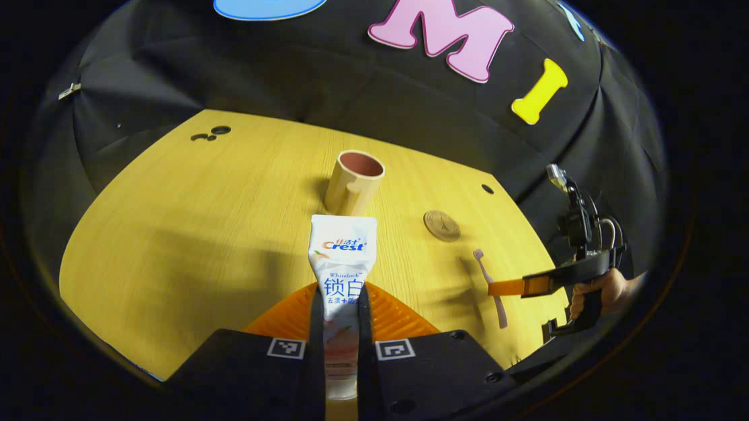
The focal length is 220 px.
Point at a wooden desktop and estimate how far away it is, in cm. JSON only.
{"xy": [183, 212], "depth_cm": 26.5}
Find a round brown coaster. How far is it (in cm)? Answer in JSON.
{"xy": [441, 225], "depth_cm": 41.7}
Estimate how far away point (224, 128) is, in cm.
47.0
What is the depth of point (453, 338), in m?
0.061
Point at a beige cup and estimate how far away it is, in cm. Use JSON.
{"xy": [354, 181], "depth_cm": 30.3}
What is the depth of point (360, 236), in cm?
14.2
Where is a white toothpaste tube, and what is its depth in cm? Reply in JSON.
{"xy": [342, 254], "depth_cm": 13.5}
